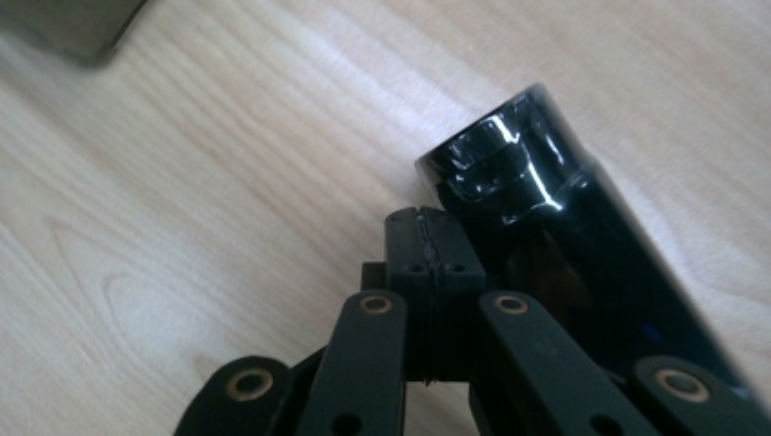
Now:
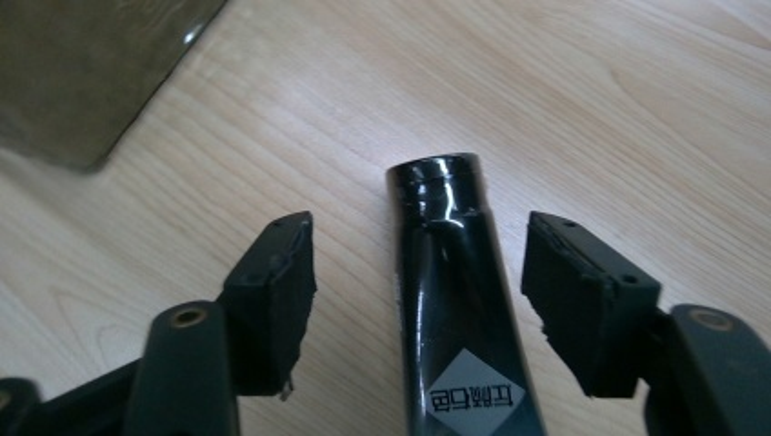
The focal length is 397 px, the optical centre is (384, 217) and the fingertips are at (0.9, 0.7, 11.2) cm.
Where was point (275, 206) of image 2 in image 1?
[345, 128]
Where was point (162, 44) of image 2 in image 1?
out of view
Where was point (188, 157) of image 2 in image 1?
[224, 52]
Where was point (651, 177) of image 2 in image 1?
out of view
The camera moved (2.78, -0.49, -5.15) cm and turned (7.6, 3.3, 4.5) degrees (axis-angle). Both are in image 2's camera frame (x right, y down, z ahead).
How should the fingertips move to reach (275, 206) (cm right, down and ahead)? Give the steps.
Same point in image 1: (345, 128)
Lens distortion: small
Without the rotation = (345, 128) rotated by (-7.6, -3.3, -4.5) degrees = (318, 186)
Shift in x = 318 - 275 = 43 px
Pixels from centre = 318 - 384 = -66 px
Depth = (focal length · move right - pixels from centre · move ahead) / shift = (397 · 2.78 - (-66) · (-5.15)) / 43 = (1103.66 - 339.9) / 43 = 763.76 / 43 = 17.8 cm
Right of the camera = (x - centre x) · depth / focal length = (275 - 384) · 17.8 / 397 = -4.9 cm
Down from the camera = (y - centre y) · depth / focal length = (206 - 217) · 17.8 / 397 = -0.5 cm
Offset = (right, down, depth) - fingertips = (-4.9, -0.5, 17.8) - (0.9, 0.7, 11.2) = (-5.8, -1.2, 6.6) cm
Between the fingers? no
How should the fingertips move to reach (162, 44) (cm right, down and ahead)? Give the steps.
Same point in image 1: out of view, so can't triangulate
Depth ≈ 18.3 cm
Right of the camera ≈ -10.4 cm
Down from the camera ≈ -8.1 cm
Offset = (right, down, depth) - fingertips = (-10.4, -8.1, 18.3) - (0.9, 0.7, 11.2) = (-11.3, -8.8, 7.1) cm
Between the fingers? no
